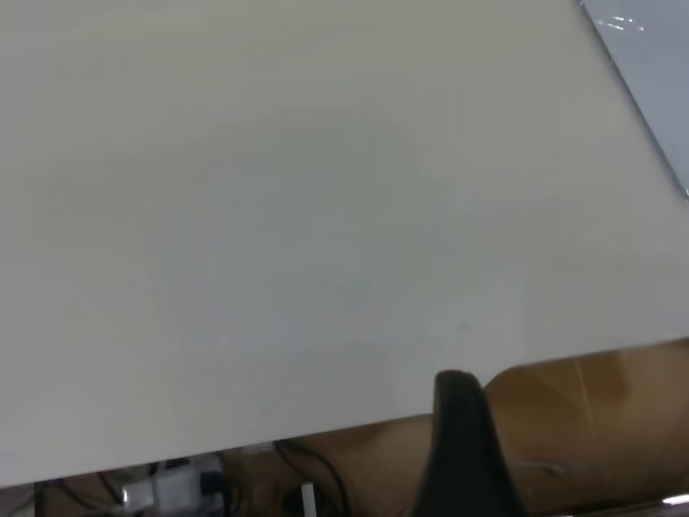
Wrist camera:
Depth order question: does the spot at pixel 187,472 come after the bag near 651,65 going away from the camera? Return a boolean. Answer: true
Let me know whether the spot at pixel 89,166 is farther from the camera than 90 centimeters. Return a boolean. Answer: false
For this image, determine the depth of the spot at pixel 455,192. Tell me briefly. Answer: Roughly 52 centimeters from the viewpoint.
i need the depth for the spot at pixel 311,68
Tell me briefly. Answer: Maybe 55 centimeters.
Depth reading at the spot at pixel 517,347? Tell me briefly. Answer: Looks like 49 centimeters.
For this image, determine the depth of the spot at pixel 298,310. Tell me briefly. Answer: About 50 centimeters from the camera.
